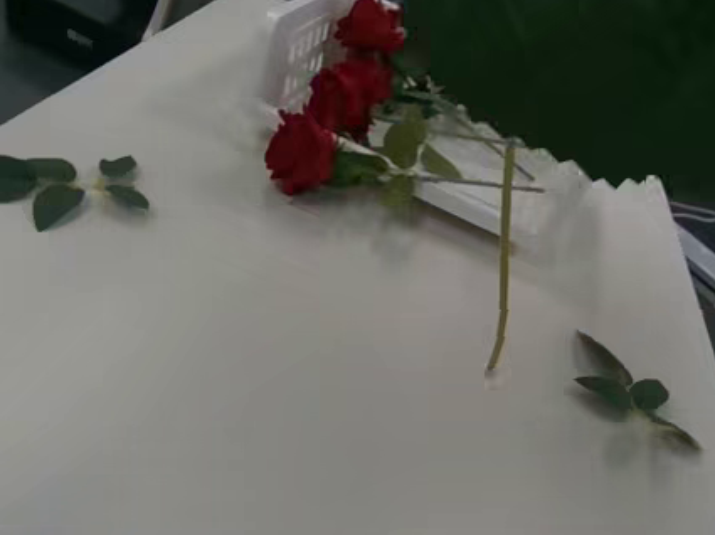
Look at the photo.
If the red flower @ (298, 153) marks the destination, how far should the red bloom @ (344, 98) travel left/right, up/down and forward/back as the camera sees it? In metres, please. Left: 0.036 m, down: 0.076 m, back: 0.075 m.
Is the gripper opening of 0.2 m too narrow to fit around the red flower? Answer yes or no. No.
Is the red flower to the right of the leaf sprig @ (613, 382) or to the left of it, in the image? Left.
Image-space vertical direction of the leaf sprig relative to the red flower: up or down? Down.
